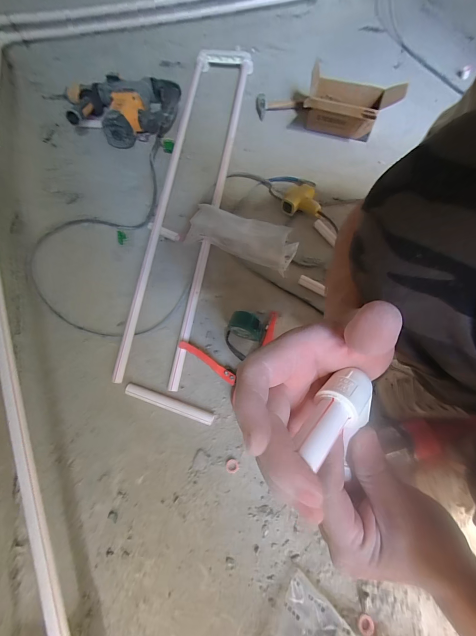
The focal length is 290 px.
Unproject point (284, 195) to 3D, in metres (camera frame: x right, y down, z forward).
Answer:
(0.115, -0.305, 0.714)

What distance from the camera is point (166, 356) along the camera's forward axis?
58.0 cm

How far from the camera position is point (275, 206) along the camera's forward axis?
73.3 cm

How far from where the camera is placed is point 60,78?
993mm

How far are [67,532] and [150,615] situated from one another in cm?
17.3

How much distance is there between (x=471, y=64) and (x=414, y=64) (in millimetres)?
172

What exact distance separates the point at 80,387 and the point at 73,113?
744mm

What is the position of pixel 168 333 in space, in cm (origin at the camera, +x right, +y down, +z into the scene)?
(-14.4, 3.1, 59.1)

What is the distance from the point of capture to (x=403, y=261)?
0.166 metres

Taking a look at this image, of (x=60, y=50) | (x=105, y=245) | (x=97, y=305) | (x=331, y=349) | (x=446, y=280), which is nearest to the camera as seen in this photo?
(x=446, y=280)

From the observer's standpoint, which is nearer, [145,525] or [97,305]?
[145,525]

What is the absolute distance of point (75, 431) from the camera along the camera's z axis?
20.30 inches

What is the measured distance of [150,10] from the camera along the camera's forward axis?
89.6 cm

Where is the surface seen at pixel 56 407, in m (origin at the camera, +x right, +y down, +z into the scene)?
(-0.340, 0.167, 0.536)

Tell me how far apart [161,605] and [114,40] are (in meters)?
1.468

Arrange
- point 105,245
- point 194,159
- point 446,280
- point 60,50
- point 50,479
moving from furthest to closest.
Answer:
point 60,50 > point 194,159 > point 105,245 > point 50,479 > point 446,280

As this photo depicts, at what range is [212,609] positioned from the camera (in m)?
0.412

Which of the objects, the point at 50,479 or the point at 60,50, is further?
the point at 60,50

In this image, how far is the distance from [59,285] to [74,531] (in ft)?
1.562

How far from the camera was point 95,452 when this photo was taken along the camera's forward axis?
0.498 m

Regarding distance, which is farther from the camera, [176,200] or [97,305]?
[176,200]

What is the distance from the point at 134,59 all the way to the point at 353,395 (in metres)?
1.333

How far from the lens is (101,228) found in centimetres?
71.8
